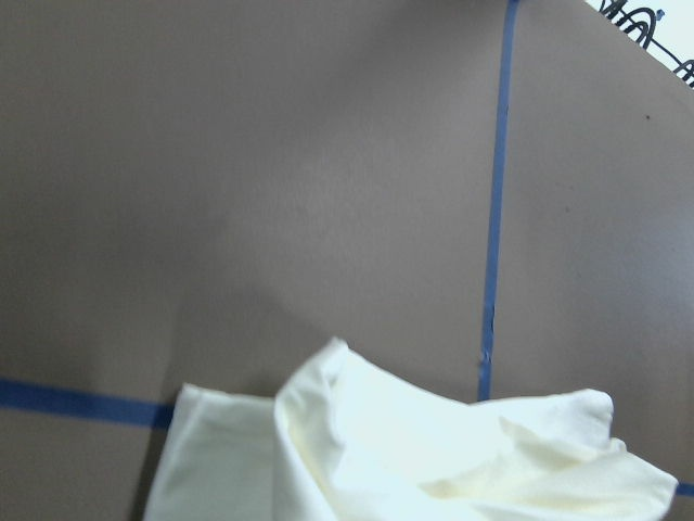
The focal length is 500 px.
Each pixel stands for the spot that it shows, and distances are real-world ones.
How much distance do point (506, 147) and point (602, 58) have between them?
0.177 metres

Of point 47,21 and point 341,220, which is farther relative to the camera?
point 341,220

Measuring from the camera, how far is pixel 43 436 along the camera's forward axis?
0.599 ft

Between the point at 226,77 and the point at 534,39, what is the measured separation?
0.873 feet

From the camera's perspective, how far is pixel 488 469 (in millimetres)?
276

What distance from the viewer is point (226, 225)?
0.772 feet

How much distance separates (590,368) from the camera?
354mm

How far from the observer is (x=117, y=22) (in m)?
0.228

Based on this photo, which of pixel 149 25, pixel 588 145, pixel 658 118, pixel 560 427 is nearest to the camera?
pixel 149 25

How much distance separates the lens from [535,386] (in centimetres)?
32.1

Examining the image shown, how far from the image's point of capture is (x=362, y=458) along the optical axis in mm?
236

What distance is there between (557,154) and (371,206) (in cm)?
18.6

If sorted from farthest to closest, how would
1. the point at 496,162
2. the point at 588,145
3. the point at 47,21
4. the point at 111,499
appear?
the point at 588,145 > the point at 496,162 > the point at 47,21 > the point at 111,499

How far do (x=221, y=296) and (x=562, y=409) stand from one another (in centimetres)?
23.0

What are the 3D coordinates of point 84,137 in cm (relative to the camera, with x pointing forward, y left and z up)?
(21.1, 11.0, 5.3)

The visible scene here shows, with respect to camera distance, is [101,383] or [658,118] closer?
[101,383]

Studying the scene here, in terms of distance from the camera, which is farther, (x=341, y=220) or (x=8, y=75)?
(x=341, y=220)

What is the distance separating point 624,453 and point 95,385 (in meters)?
0.331

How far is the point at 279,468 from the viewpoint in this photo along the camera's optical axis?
0.213 meters

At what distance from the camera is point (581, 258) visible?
0.374 meters

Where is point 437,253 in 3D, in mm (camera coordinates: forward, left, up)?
(300, -54, 6)

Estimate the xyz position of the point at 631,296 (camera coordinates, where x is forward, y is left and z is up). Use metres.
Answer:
(0.398, -0.225, -0.026)

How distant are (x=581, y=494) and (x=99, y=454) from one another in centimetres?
26.9
